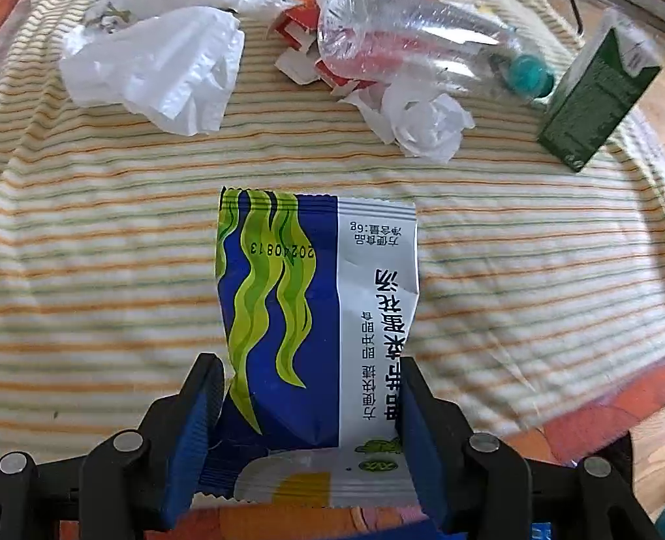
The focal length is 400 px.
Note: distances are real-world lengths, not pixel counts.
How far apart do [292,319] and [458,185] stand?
14.2 centimetres

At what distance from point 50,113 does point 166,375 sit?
17.8 centimetres

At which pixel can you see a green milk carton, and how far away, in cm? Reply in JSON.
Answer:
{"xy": [595, 106], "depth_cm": 19.5}

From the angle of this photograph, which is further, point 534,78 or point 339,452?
point 534,78

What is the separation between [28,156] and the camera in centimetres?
17.3

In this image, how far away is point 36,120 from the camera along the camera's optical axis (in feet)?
0.596

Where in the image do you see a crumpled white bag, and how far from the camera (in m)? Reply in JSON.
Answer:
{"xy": [164, 60], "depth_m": 0.153}

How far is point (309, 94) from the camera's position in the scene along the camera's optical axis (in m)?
0.220

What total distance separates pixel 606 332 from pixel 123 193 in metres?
0.275

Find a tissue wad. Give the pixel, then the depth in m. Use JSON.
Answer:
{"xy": [425, 126], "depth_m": 0.190}

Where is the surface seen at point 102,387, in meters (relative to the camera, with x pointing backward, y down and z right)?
(-0.142, 0.050, -0.095)

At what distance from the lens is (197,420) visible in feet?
0.284

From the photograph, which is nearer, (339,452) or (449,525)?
(449,525)

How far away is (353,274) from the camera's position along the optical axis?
4.78 inches

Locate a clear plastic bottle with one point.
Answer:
(419,34)

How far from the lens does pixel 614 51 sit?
6.36 inches

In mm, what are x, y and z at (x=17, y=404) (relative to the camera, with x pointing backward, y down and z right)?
(-130, 61, -137)

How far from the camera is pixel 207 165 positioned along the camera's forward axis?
190 mm

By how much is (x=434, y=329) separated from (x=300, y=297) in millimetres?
85

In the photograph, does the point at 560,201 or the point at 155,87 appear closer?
the point at 155,87

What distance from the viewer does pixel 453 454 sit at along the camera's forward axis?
0.075m

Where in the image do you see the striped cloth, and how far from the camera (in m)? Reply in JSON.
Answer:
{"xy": [73, 269], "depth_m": 0.156}
